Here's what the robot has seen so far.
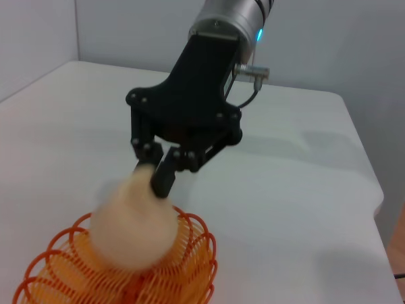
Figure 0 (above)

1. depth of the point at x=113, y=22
Roughly 35.1 inches
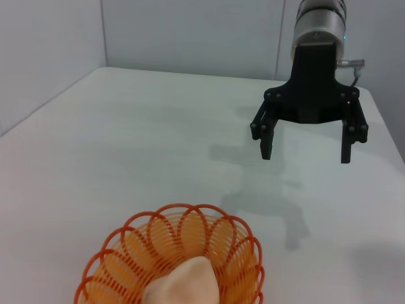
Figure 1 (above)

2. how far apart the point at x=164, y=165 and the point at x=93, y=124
Roughly 7.0 inches
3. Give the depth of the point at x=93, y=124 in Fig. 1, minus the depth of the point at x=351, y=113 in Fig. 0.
-7.7 inches
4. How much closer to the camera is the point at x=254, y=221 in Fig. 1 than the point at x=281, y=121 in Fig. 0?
9.6 inches
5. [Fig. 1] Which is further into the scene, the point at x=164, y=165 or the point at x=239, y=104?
The point at x=239, y=104
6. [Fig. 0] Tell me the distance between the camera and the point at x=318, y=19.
Roughly 31.6 inches
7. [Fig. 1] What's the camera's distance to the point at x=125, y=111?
Roughly 29.0 inches
